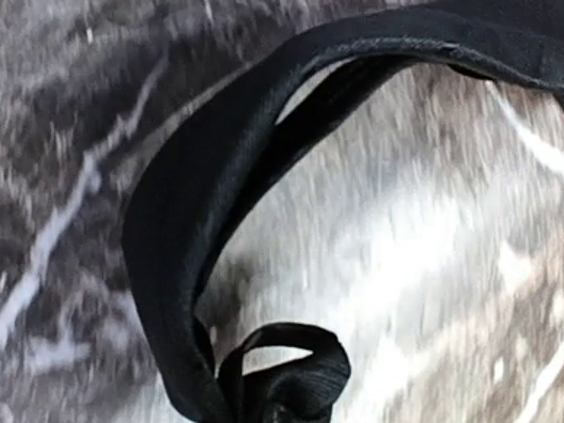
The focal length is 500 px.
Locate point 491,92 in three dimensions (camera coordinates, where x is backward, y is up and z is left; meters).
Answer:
(-0.146, 0.036, -0.067)

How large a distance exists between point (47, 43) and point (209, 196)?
2.42 inches

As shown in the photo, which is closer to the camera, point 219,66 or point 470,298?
point 219,66

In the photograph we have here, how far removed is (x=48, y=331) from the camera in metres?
0.126

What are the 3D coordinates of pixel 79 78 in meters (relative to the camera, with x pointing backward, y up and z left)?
(-0.122, 0.035, 0.054)

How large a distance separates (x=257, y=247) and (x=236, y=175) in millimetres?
24

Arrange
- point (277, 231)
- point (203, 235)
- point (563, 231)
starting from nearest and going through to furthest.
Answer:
1. point (203, 235)
2. point (277, 231)
3. point (563, 231)

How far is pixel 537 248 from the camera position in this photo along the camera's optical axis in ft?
0.508

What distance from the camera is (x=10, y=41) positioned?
117 mm

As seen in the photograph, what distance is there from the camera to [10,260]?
122 mm

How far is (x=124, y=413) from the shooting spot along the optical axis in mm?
133

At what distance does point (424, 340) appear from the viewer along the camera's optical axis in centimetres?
14.9

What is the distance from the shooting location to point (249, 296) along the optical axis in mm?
136

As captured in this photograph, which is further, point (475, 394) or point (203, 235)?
point (475, 394)

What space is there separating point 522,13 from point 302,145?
8.6 centimetres

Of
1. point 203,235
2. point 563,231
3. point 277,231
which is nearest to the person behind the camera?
point 203,235

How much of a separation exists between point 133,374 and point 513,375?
0.126 meters

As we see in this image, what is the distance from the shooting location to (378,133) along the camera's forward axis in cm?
13.9

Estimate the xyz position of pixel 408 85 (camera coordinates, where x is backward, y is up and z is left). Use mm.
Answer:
(-140, 36, -37)

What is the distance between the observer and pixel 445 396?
153 millimetres

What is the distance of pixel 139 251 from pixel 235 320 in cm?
3.6

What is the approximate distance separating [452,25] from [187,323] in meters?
0.112
